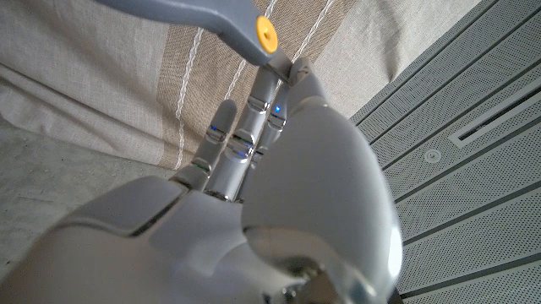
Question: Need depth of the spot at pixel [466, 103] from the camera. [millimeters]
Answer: 966 millimeters

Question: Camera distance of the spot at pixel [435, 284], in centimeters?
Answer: 90.8 centimeters

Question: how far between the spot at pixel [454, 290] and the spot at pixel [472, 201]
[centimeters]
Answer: 38.6 centimeters

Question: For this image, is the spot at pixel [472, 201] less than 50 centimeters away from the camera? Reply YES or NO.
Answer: NO

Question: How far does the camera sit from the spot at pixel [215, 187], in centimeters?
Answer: 10.5 centimeters

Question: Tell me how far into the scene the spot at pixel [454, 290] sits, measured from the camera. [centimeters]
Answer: 85.6 centimeters

